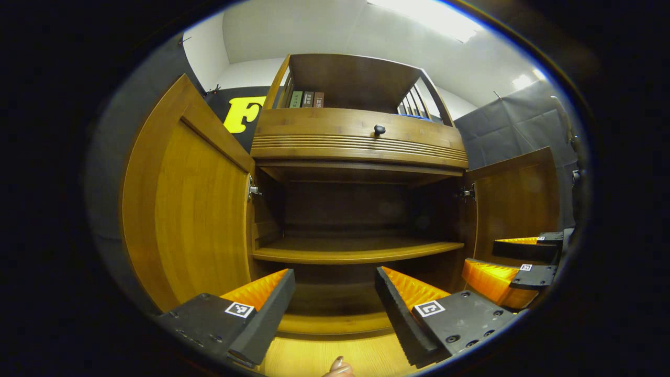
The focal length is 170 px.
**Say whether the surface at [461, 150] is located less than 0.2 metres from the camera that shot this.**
No.

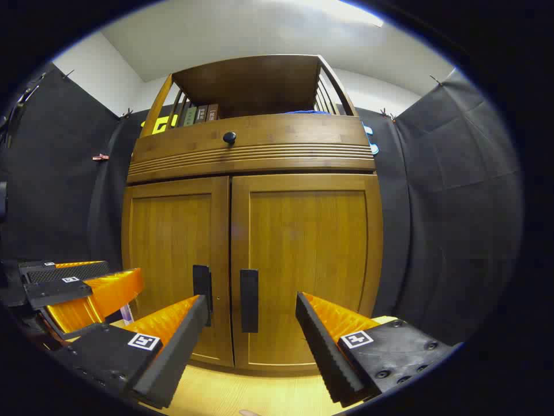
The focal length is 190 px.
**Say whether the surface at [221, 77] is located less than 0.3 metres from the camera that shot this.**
No.

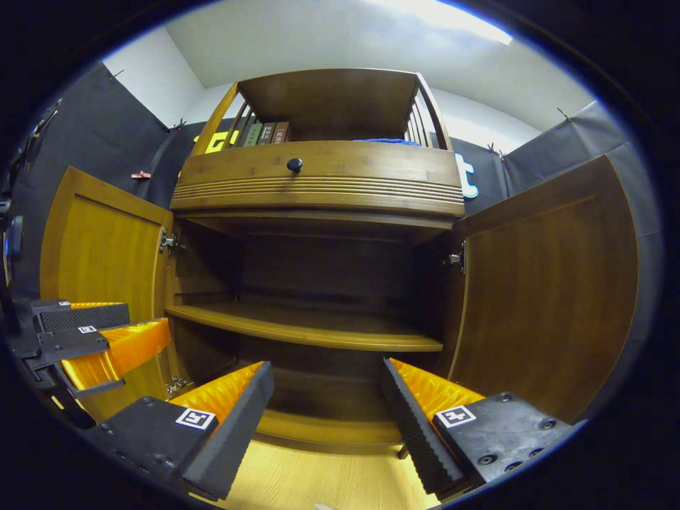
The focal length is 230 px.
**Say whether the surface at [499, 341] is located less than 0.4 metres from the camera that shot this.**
Yes.

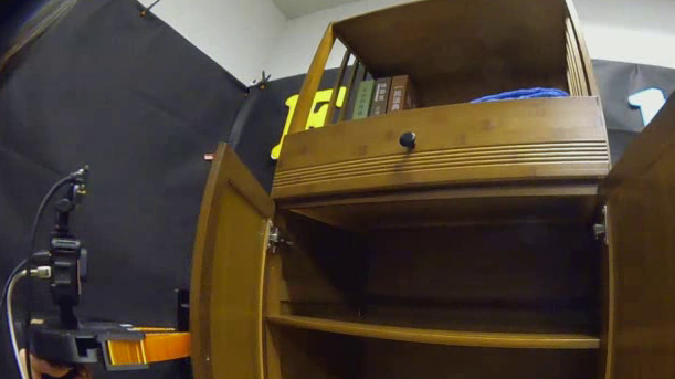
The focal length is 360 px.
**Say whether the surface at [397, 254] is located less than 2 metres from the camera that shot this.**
Yes.

